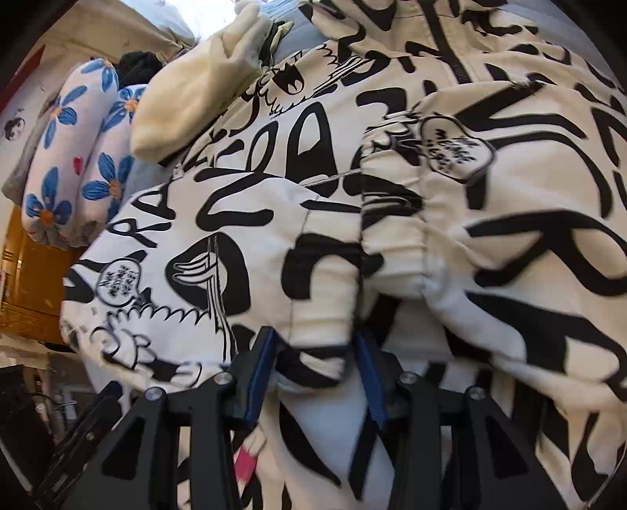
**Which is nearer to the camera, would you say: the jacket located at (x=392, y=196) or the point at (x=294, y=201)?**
the jacket located at (x=392, y=196)

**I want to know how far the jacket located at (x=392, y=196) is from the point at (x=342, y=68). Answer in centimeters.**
17.0 cm

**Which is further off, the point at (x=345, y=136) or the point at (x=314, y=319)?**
the point at (x=345, y=136)

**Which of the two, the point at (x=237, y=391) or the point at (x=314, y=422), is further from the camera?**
the point at (x=314, y=422)

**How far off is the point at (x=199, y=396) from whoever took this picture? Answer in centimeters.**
6.5 cm

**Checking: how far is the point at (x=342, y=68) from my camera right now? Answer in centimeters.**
16.9 cm

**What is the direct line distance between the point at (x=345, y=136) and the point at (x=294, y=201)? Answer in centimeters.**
6.1 cm

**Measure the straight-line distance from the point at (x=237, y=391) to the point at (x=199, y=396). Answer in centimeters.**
1.4 cm

